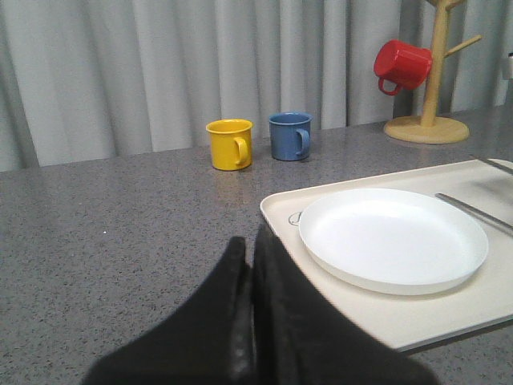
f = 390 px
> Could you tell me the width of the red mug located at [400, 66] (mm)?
95 mm.
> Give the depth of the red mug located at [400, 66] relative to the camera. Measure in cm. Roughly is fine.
67 cm.
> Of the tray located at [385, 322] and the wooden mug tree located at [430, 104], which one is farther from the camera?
The wooden mug tree.
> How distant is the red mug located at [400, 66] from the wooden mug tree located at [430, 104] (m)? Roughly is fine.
0.12 m.
